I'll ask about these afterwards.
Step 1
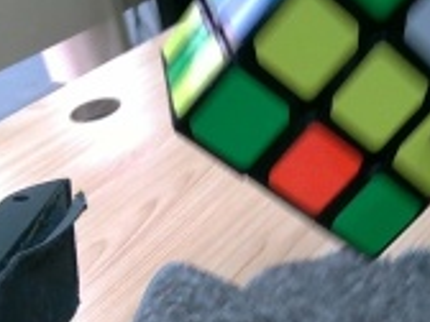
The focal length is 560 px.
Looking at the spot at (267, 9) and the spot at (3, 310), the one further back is the spot at (267, 9).
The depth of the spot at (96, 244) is 352 millimetres.
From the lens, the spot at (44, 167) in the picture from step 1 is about 452 millimetres away.
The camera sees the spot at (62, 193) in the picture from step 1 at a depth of 103 millimetres.
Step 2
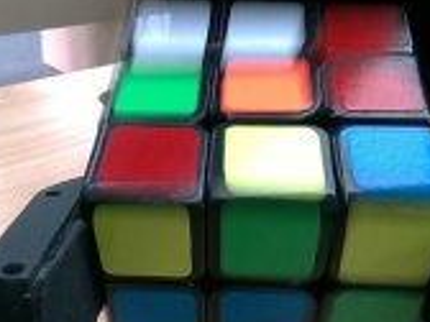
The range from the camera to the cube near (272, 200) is 86 millimetres.
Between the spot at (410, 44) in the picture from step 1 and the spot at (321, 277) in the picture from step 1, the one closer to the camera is the spot at (410, 44) in the picture from step 1.
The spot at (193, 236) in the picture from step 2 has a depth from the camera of 90 millimetres.
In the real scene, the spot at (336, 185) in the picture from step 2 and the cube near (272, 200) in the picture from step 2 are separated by 10 millimetres, point to point.
